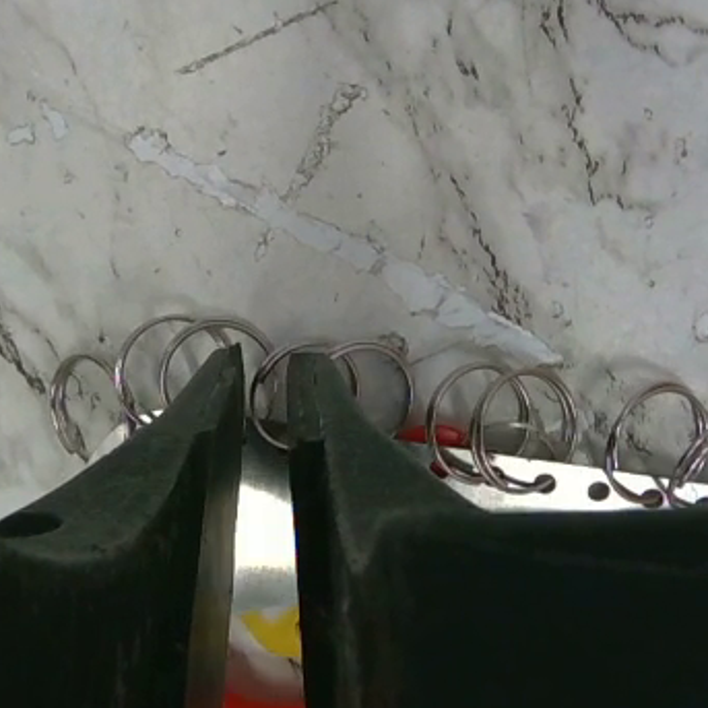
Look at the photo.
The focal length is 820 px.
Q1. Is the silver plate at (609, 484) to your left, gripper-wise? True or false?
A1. false

